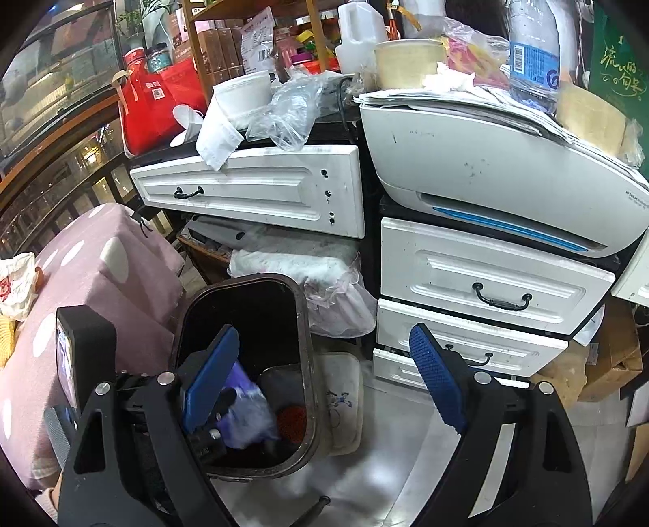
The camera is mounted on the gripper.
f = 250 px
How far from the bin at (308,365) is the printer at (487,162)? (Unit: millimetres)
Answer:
292 millimetres
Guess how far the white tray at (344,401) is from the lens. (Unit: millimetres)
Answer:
508 millimetres
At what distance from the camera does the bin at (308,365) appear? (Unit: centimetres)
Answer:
27.4 centimetres
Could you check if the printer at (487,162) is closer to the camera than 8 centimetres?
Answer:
no
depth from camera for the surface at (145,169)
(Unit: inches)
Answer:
21.0 inches
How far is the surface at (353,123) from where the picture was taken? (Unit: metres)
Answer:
0.268 metres
